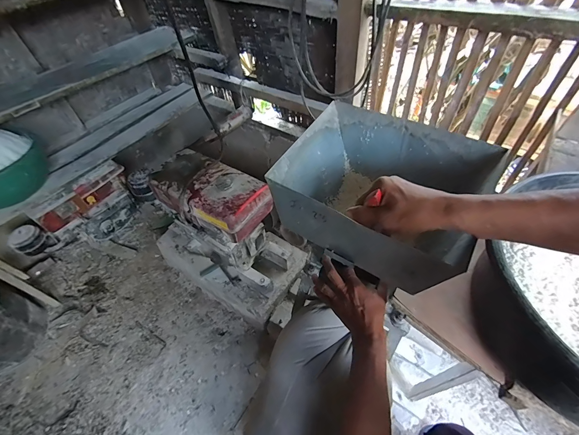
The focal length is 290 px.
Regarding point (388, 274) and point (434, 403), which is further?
point (434, 403)

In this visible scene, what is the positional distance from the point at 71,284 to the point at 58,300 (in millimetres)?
103

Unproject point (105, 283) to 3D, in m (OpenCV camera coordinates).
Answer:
(-1.040, 0.375, 1.616)

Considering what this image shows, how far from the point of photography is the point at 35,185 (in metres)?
1.256

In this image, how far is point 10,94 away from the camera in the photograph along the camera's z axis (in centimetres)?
116.8

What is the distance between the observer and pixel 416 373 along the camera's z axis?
114.4 cm

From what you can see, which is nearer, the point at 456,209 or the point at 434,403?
the point at 456,209

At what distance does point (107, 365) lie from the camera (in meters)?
1.339

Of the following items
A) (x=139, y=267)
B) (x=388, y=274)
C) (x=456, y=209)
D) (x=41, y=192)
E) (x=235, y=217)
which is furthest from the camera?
(x=139, y=267)

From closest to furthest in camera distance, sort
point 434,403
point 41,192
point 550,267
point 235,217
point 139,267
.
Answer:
point 550,267 → point 235,217 → point 434,403 → point 41,192 → point 139,267

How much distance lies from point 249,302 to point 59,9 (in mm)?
1718

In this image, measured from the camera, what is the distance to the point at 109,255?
5.686ft

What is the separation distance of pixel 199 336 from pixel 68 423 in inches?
23.72

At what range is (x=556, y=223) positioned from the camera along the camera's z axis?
0.902 feet

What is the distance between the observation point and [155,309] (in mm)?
1504

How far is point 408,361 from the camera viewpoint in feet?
3.808

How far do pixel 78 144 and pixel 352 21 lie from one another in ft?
4.817

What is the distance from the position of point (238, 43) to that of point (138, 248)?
4.216 ft

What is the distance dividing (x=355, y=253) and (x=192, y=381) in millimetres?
1222

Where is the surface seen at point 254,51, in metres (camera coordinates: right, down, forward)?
(-0.169, -0.803, 1.389)

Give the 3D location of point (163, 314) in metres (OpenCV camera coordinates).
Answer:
(-0.653, 0.500, 1.482)

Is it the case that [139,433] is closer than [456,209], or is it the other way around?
[456,209]

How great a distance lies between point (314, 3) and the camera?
986mm
